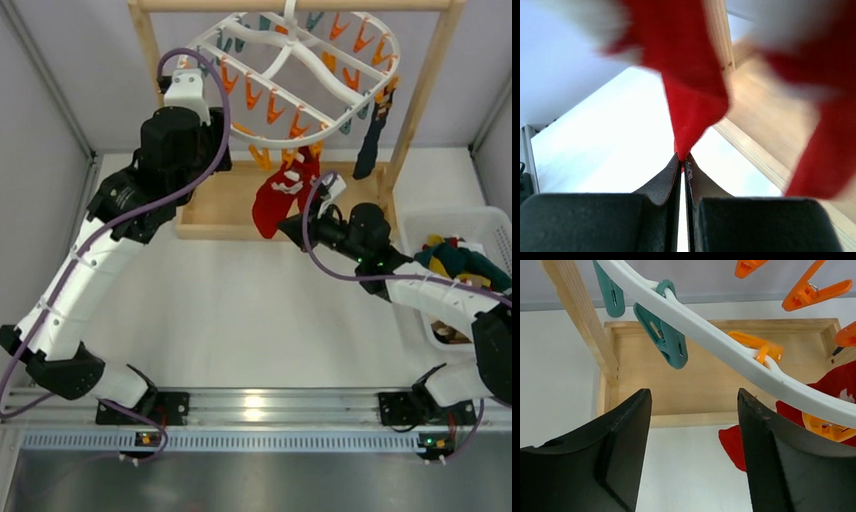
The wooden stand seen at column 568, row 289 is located 0.21 m from the end effector's fingertips.
